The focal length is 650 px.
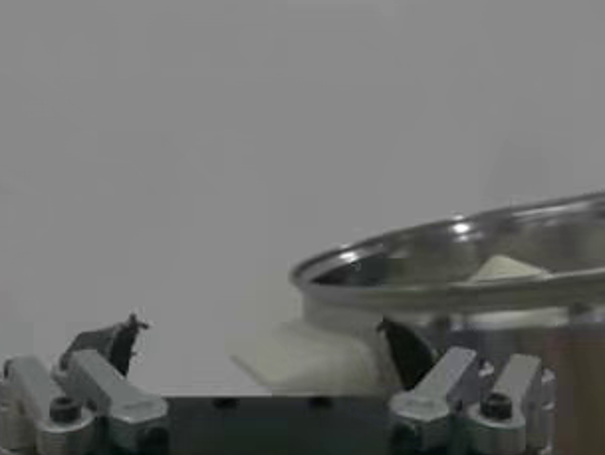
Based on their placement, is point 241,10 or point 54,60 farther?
point 241,10

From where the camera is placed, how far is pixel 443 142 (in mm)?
726

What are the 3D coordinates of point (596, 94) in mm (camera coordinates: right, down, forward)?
(336, -154, 785)

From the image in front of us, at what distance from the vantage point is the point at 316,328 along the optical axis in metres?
0.30

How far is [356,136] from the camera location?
2.276ft

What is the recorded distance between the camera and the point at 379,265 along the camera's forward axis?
439 millimetres

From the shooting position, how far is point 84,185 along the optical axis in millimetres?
607

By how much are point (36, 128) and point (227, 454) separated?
51.8cm

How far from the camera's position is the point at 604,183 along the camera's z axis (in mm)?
793

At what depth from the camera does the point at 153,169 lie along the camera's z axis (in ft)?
2.06

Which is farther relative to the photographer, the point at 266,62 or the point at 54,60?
the point at 266,62

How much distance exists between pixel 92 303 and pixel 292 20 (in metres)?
0.35

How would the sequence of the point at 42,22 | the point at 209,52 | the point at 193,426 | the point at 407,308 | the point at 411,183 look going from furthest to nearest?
the point at 411,183
the point at 209,52
the point at 42,22
the point at 407,308
the point at 193,426

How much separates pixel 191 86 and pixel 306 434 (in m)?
0.53

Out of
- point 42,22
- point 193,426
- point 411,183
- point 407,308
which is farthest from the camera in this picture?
point 411,183

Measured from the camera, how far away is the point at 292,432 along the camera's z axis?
15.9 cm

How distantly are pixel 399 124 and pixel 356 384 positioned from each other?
0.47m

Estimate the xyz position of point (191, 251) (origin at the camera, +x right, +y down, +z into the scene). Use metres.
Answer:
(-0.112, 0.023, 0.645)

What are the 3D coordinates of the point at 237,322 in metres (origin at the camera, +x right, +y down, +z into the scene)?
(-0.068, 0.096, 0.665)

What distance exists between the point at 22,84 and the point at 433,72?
42.8cm

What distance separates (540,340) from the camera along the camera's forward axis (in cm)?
22.4

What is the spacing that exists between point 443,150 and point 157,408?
2.022ft

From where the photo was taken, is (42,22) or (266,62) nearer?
(42,22)
